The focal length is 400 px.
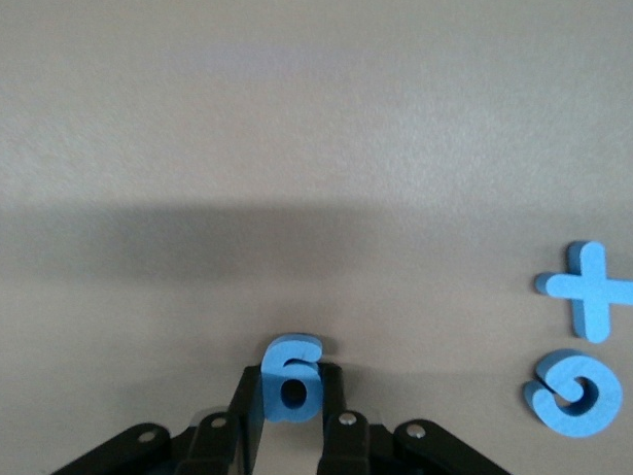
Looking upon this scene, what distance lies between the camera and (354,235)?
0.496ft

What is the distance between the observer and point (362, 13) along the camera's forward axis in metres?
0.143

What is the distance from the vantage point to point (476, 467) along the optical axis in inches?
3.67

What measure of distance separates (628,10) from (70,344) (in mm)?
244

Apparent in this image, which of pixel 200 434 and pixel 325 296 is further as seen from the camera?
pixel 325 296

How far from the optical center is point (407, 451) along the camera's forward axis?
0.103m

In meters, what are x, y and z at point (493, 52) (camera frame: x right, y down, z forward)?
(0.064, -0.067, 0.143)

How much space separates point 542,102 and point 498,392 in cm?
11.1

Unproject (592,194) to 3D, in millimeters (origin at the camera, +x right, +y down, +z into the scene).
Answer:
(102, -16, 146)

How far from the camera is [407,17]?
0.143 m

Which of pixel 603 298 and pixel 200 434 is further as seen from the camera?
pixel 603 298

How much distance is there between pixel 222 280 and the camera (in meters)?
0.155

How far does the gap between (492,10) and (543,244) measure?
0.087 m

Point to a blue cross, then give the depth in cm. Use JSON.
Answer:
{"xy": [590, 289], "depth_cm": 14.3}

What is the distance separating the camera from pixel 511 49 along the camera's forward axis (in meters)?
0.142

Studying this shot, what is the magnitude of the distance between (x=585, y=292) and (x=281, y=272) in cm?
11.2

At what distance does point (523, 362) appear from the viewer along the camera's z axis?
0.502 ft
